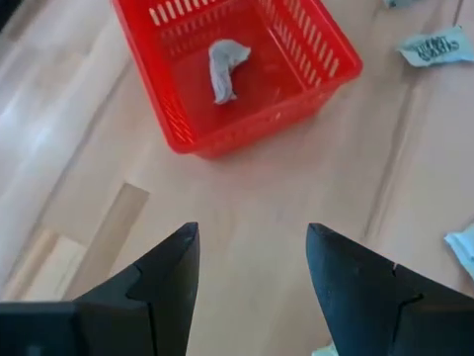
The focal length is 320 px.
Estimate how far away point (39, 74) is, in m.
0.27
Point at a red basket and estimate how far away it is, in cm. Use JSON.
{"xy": [304, 59], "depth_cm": 21.7}
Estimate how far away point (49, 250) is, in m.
0.22
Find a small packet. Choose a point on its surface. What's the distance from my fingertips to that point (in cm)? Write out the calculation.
Where the fingertips would meet: pixel (254, 236), depth ≈ 11.0 cm
Small packet: pixel (442, 47), depth ≈ 22.0 cm
Forward = object depth − fingertip depth = 22.0 − 11.0 = 11.0 cm
Right of the fingertips ≈ 14.1 cm
Down from the fingertips ≈ -11.1 cm
Distance = √(forward² + right² + down²) = √(11.0² + 14.1² + (-11.1)²) = 21.0 cm
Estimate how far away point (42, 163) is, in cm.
24.4
